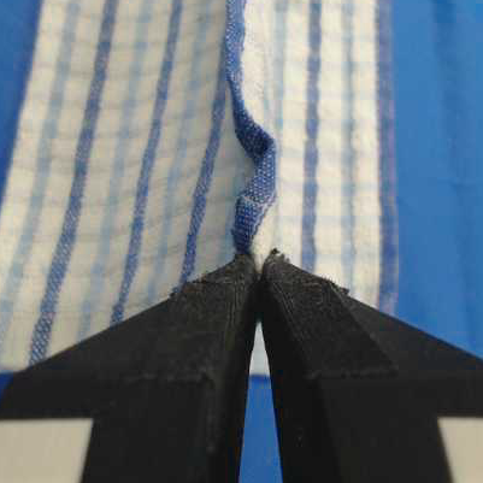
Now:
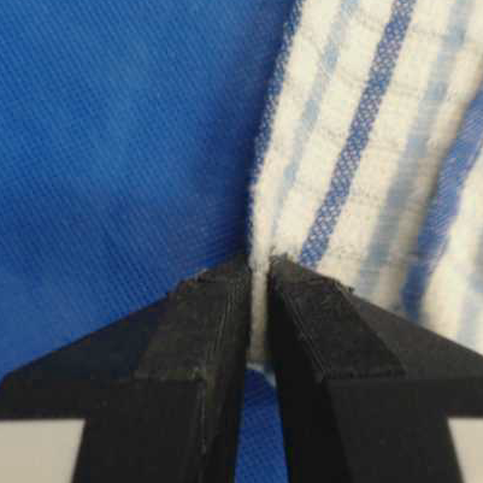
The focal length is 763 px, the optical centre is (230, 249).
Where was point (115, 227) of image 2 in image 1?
out of view
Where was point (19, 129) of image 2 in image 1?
out of view
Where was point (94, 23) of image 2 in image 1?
out of view
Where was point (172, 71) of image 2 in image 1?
out of view
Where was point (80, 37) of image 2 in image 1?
out of view
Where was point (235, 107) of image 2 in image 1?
out of view
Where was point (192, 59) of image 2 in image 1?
out of view
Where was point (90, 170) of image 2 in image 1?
out of view
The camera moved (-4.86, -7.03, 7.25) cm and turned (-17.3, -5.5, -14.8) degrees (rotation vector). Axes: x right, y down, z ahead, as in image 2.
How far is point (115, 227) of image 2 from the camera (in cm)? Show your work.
Same point in image 1: out of view, so can't triangulate
Depth by eye ≈ 17.1 cm
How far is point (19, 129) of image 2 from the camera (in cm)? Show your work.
Same point in image 1: out of view, so can't triangulate
Depth by eye ≈ 17.1 cm
